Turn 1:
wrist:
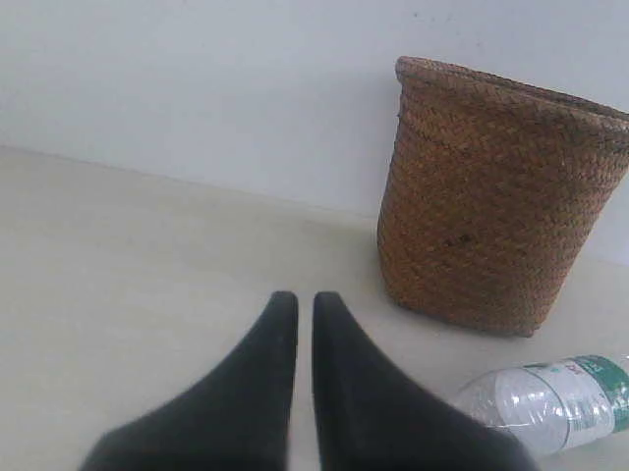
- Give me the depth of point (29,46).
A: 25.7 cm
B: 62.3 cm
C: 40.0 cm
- B
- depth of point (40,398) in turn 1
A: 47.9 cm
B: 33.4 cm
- B
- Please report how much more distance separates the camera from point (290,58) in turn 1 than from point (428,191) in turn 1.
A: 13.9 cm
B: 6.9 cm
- A
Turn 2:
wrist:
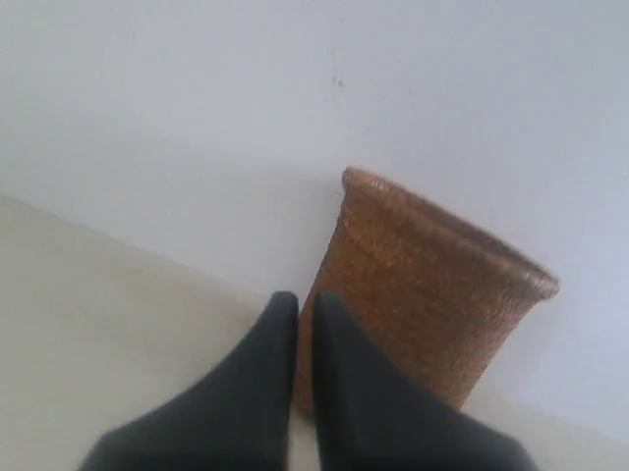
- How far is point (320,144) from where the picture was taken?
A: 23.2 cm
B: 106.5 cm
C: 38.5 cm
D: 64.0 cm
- D
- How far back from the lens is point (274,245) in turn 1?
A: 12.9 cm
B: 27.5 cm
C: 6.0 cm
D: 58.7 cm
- D
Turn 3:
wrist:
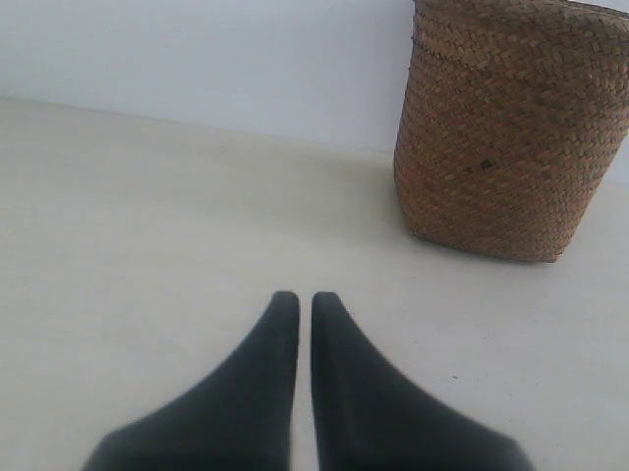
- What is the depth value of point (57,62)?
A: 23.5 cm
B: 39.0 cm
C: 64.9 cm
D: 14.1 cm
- C
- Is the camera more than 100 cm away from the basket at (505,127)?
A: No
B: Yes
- A
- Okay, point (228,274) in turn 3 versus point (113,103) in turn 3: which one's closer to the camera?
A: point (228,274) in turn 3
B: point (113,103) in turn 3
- A
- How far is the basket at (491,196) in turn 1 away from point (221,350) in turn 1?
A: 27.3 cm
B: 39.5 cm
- A
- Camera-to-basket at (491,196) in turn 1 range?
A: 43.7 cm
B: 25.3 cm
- A
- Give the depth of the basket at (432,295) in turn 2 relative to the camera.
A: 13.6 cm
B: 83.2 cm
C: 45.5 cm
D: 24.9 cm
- C
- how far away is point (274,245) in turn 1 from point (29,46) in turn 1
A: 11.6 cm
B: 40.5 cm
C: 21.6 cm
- B
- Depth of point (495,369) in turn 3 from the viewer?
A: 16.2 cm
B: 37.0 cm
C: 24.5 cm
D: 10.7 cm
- B
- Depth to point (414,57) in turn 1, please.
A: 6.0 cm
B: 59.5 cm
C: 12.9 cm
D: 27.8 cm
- B
